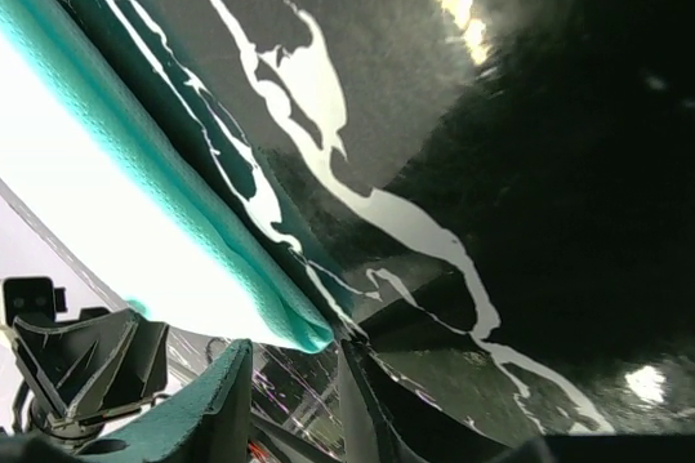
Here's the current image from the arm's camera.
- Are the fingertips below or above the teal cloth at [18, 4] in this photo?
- below
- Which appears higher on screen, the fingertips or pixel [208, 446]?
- the fingertips
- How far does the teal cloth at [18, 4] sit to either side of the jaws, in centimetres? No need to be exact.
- 6 centimetres left
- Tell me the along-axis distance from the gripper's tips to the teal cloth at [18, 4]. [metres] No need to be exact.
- 0.03 metres
